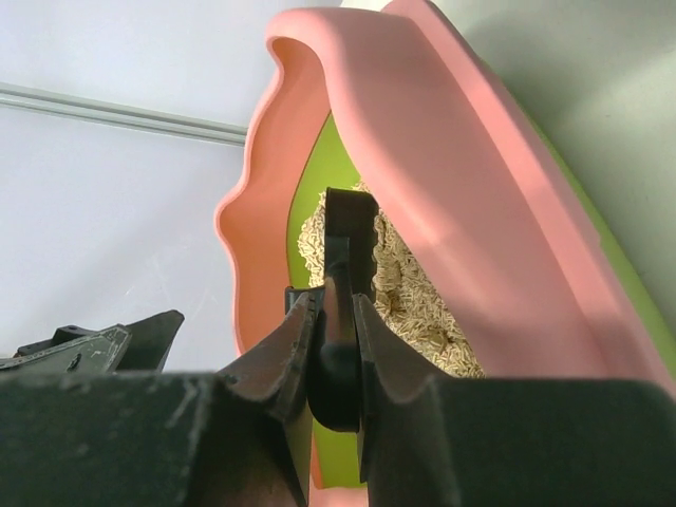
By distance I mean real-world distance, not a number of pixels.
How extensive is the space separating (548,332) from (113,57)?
0.737 meters

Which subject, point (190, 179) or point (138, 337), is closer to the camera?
point (138, 337)

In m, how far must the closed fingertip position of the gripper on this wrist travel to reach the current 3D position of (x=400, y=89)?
0.107

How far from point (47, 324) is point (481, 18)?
712mm

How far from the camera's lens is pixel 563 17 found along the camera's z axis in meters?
0.244

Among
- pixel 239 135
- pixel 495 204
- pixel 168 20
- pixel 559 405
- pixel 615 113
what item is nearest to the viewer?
pixel 559 405

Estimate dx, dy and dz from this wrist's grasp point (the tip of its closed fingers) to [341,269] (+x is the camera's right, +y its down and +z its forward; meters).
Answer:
(0.002, -0.011, 0.040)

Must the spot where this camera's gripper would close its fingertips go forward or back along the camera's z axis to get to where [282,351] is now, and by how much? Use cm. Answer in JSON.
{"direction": "back", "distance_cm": 5.7}

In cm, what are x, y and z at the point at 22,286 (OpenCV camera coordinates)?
(-49.4, 4.7, 63.3)

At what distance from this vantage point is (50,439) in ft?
0.102

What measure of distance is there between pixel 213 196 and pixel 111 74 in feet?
0.868

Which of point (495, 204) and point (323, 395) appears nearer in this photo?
point (323, 395)

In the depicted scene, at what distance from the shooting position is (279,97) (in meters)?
0.298

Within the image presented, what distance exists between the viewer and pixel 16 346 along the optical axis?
24.06 inches

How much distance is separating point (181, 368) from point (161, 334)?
0.379 meters

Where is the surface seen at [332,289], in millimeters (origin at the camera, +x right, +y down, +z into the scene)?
(-3, 12, 154)

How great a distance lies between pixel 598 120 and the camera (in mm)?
221

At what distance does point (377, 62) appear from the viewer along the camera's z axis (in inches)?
7.76

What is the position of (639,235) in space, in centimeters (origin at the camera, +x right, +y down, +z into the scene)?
(14.6, -1.0, 19.9)

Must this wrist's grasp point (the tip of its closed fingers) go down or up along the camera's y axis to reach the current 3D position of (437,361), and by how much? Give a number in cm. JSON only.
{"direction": "down", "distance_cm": 5.6}

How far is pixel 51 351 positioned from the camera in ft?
0.913

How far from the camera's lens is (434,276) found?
0.488 feet

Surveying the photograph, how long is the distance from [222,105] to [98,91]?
0.208 meters

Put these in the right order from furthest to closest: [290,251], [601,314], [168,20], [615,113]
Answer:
1. [168,20]
2. [290,251]
3. [615,113]
4. [601,314]

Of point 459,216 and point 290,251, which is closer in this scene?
point 459,216

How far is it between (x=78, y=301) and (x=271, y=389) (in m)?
0.725

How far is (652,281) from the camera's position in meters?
0.192
